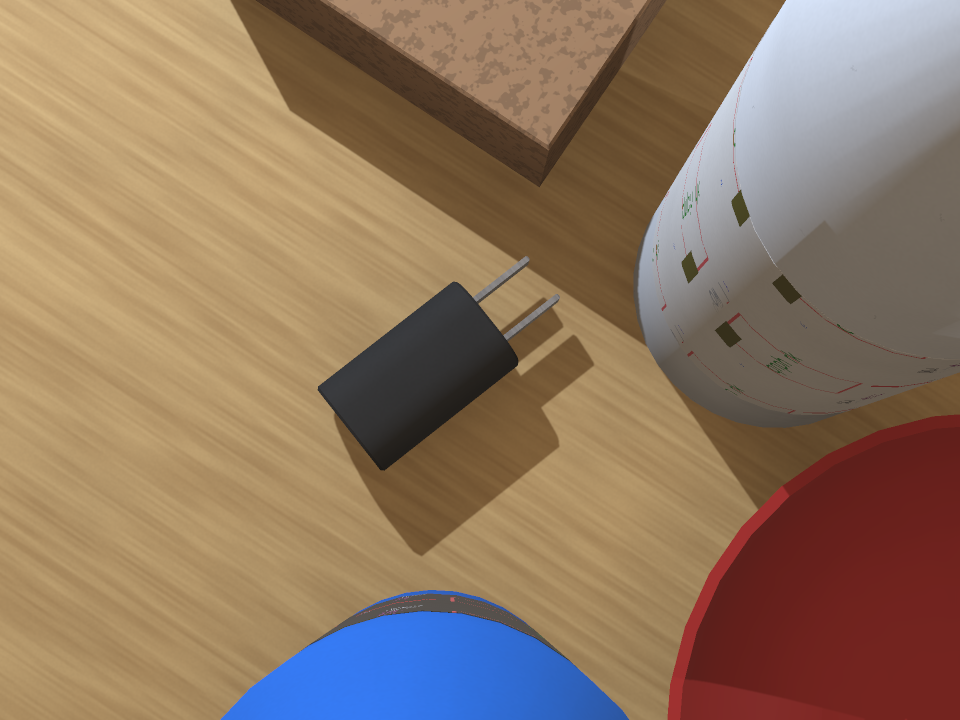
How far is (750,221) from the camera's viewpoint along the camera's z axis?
273 millimetres

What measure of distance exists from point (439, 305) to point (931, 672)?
0.16 m

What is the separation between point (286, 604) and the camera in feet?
1.35

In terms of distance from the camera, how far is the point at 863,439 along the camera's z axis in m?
0.37

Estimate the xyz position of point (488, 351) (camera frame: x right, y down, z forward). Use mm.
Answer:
(2, -2, 399)

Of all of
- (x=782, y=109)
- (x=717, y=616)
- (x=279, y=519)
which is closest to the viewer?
(x=782, y=109)

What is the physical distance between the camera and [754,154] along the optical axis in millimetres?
260

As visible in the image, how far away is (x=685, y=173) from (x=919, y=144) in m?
0.13

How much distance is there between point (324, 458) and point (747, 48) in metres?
0.16

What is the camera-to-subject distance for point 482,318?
1.309ft

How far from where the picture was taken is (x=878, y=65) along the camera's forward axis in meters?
0.22

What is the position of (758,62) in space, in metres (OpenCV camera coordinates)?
(0.046, -0.049, 0.261)

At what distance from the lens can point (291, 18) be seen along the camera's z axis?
424 millimetres

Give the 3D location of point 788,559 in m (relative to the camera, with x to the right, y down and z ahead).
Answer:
(0.078, 0.050, 0.395)

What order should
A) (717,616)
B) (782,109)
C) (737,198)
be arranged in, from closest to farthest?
(782,109) → (737,198) → (717,616)

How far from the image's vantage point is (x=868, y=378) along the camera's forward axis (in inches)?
12.00

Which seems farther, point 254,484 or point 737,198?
point 254,484

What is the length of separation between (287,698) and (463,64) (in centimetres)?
21.0

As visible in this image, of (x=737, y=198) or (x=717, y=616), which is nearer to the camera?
(x=737, y=198)

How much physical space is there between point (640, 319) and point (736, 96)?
0.14 meters

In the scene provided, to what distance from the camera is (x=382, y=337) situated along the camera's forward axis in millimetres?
404

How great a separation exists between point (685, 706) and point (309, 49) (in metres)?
0.20

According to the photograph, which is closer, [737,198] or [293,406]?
[737,198]
